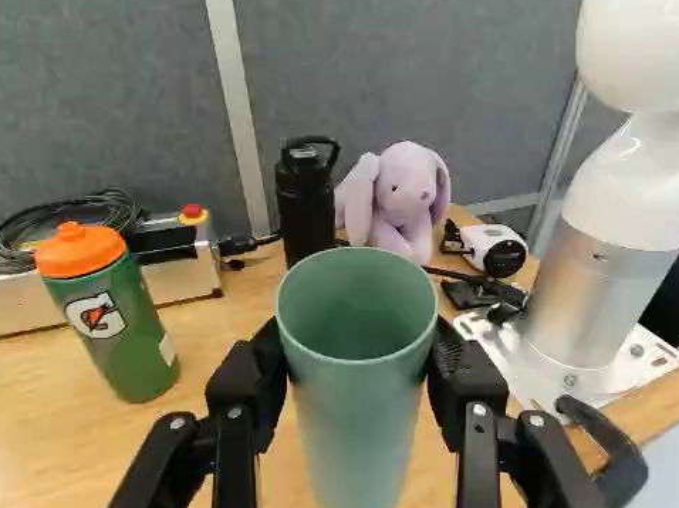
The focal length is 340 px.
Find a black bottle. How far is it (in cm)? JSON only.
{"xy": [306, 205], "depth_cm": 40.1}
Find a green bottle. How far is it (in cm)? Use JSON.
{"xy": [127, 338], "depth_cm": 34.6}
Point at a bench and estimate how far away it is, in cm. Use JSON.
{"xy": [22, 437], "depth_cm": 35.9}
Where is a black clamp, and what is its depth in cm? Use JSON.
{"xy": [612, 446], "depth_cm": 33.5}
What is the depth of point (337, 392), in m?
0.14
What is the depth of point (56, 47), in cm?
47.8
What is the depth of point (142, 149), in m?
0.59
